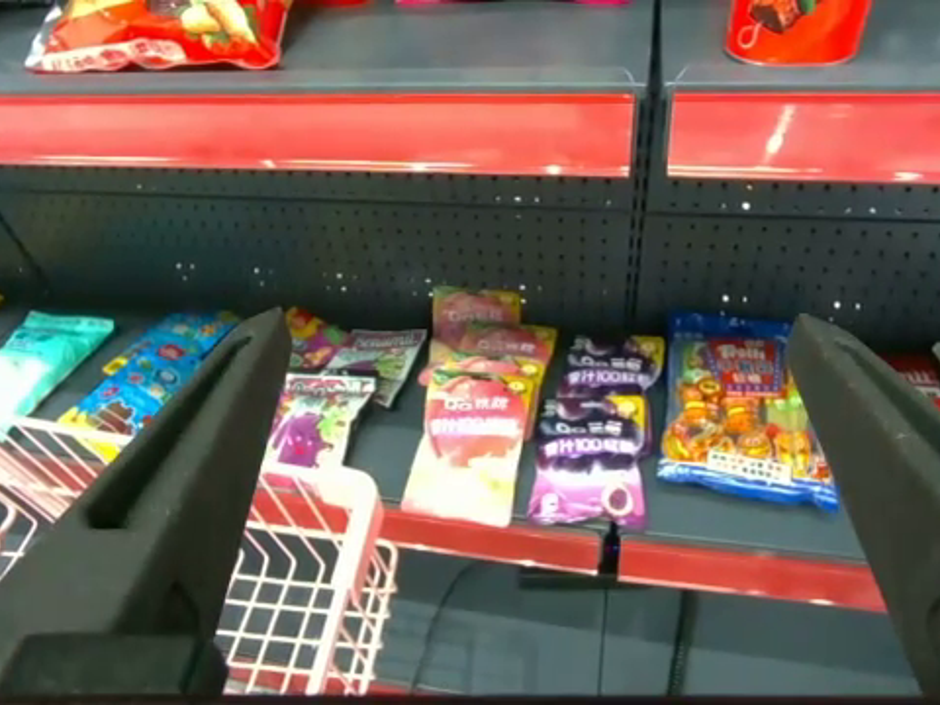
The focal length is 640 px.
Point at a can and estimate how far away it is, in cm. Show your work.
Location: (784, 32)
Opposite edges: (727, 32), (862, 32)
Size in the image = 862 - 727 = 135 px
Actual size ≈ 6.3 cm
Depth = focal length · actual size / size in the image = 640 · 6.3 / 135 = 29.9 cm
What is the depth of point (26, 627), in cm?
6.6
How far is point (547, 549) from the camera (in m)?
0.60
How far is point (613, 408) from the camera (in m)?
0.68
